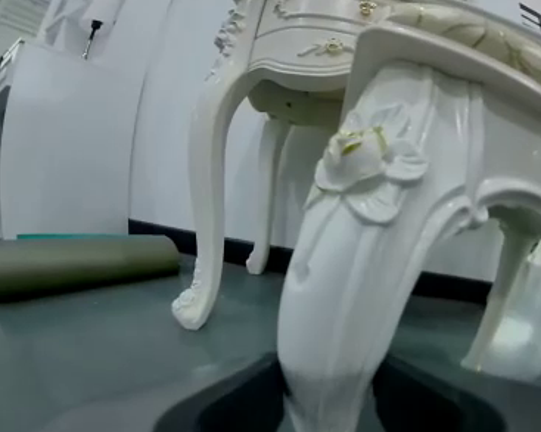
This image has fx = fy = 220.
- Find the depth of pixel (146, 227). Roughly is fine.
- Roughly 111 centimetres.
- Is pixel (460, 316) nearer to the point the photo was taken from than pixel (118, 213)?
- yes
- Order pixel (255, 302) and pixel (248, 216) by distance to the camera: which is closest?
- Pixel (255, 302), I think.
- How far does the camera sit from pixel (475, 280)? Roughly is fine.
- 63 centimetres, roughly.
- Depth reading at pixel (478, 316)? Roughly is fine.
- 49 centimetres from the camera.
